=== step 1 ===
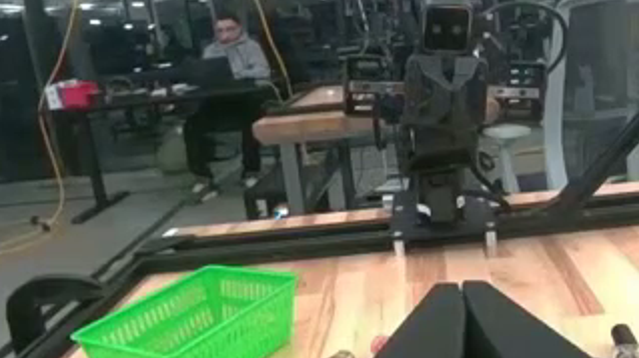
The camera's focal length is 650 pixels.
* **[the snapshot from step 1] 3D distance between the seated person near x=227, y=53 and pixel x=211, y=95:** 0.28 metres
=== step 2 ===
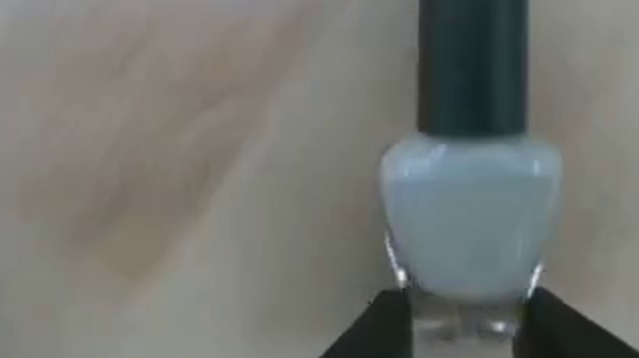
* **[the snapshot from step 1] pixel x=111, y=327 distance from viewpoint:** 0.55 metres
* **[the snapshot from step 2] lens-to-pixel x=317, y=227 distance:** 0.11 metres
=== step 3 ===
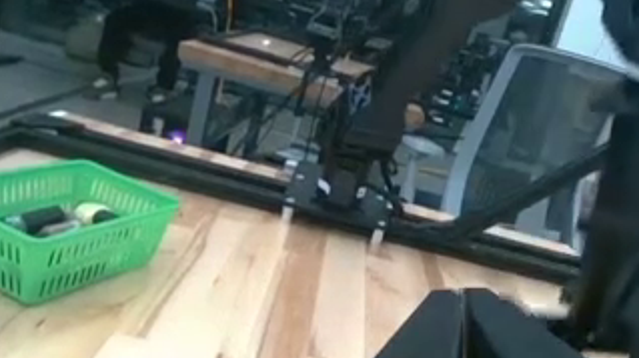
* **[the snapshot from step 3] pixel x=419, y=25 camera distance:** 0.59 metres
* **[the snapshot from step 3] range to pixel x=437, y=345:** 0.08 metres
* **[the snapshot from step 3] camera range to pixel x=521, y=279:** 0.75 metres
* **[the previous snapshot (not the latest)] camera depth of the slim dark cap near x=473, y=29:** 0.09 metres
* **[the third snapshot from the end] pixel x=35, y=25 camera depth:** 4.72 metres
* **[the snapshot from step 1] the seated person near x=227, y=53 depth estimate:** 4.03 metres
